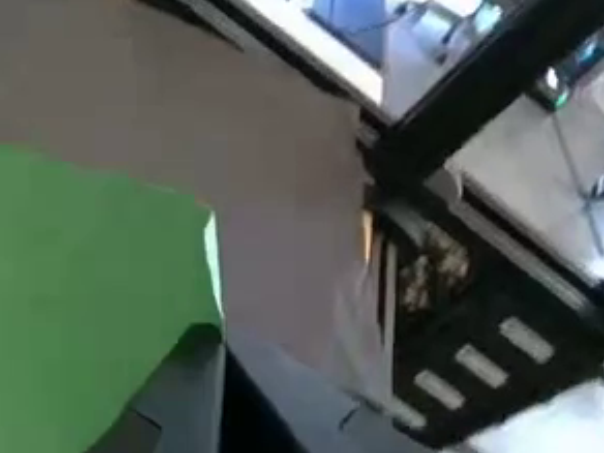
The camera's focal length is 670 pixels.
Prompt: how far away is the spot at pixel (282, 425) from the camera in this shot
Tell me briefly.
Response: The spot at pixel (282, 425) appears at a camera distance of 0.072 m.

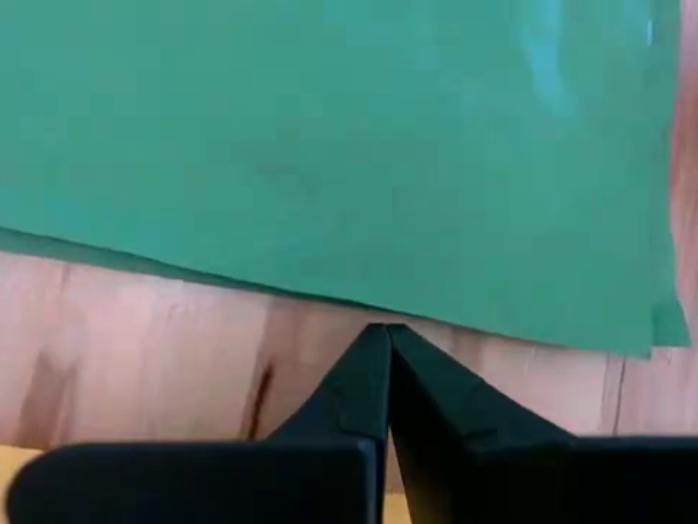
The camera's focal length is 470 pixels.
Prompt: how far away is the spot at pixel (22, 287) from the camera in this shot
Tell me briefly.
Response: The spot at pixel (22, 287) appears at a camera distance of 0.093 m.

